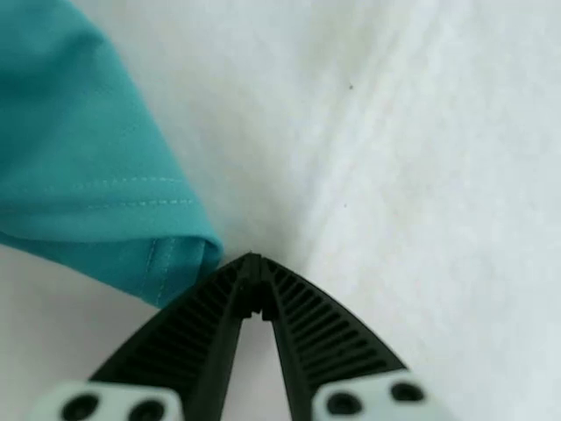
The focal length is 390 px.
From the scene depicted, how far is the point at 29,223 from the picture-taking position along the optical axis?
0.385 feet

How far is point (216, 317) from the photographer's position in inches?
3.88

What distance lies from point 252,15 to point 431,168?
72 millimetres

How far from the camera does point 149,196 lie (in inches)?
4.63

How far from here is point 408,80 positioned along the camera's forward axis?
0.399 feet

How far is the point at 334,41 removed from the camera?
11.8 centimetres

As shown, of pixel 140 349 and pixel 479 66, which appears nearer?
pixel 140 349

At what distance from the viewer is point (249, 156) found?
0.129 m

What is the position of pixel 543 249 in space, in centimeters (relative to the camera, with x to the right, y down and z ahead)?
(8.7, 1.3, 13.1)

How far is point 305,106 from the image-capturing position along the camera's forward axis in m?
0.121

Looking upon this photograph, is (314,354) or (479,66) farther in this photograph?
(479,66)

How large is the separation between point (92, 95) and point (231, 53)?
0.042 metres

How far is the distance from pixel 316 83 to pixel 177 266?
0.233 ft

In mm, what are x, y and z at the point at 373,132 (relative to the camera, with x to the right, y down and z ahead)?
(30, -24, 125)

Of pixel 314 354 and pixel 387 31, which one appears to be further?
pixel 387 31

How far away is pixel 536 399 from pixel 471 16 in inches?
5.24

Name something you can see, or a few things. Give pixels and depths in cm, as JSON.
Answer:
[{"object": "teal shirt", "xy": [78, 149], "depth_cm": 11.3}]

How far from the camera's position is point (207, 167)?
0.131 meters
